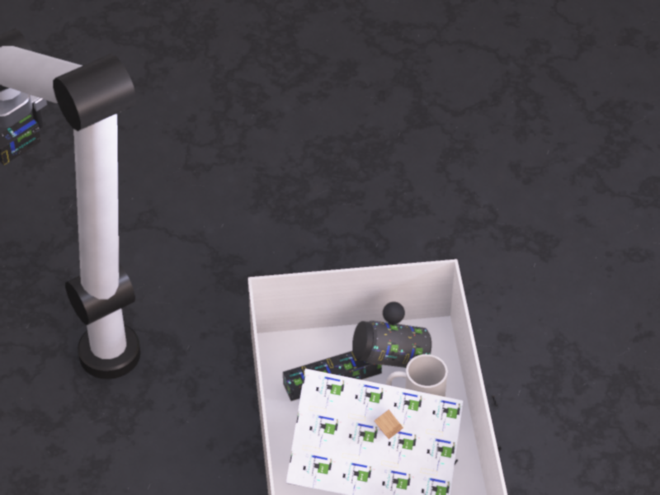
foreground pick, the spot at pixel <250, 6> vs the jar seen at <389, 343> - the jar seen at <389, 343>
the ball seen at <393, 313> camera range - 325 centimeters
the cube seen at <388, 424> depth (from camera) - 308 centimeters
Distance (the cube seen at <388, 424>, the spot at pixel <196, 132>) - 97 centimeters
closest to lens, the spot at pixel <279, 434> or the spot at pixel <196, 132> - the spot at pixel <279, 434>
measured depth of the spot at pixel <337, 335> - 339 centimeters
